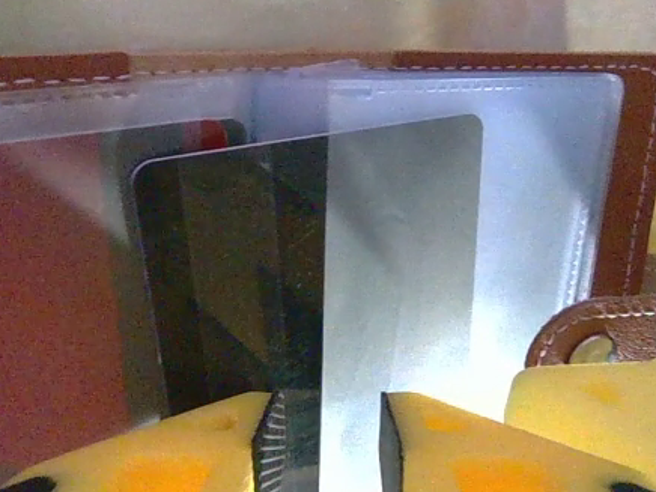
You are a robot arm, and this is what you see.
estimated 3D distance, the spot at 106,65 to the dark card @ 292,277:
42 mm
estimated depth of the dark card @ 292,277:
95 mm
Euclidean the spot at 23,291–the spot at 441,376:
84 mm
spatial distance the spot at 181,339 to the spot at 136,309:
8 mm
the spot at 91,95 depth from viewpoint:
74 mm
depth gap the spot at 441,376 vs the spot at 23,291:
48 mm
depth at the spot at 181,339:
92 mm
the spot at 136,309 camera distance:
89 mm
